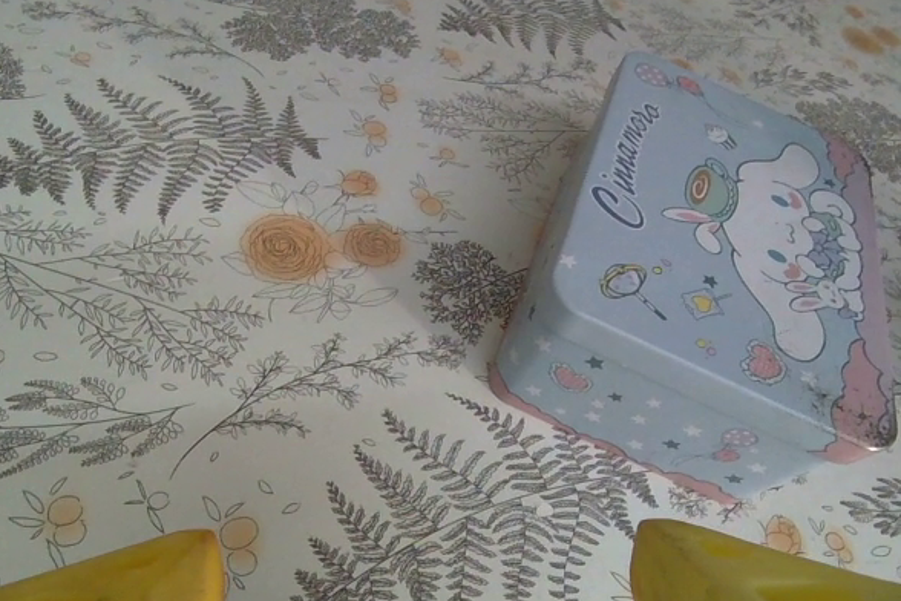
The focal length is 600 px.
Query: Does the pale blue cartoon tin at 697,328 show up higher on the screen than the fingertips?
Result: Yes.
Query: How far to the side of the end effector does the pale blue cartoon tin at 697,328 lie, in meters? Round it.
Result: The TCP must translate sideways to align with the pale blue cartoon tin at 697,328, by 0.09 m right.
